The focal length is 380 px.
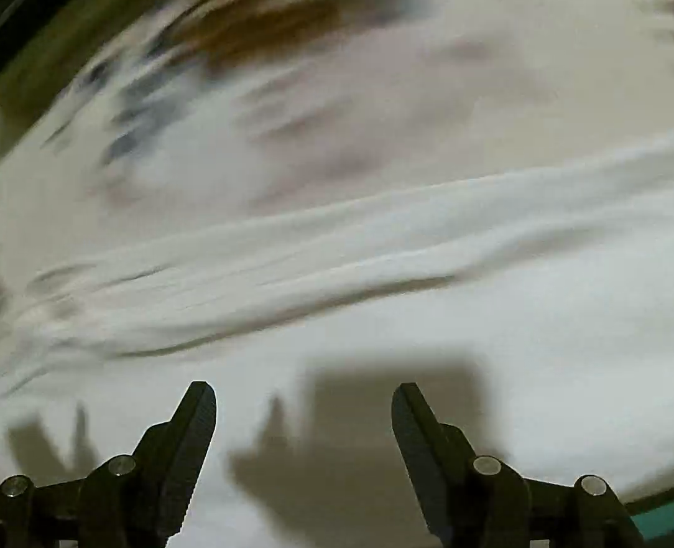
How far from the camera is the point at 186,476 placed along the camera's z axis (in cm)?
7.8

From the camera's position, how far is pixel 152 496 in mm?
60

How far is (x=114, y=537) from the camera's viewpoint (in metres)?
0.04

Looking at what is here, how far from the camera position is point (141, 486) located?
0.06 metres

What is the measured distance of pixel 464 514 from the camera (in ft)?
0.20

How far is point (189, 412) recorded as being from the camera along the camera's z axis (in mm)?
94

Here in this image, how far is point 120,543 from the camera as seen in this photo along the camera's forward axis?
44 millimetres

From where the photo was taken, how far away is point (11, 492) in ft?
0.16

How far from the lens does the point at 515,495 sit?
0.196 feet
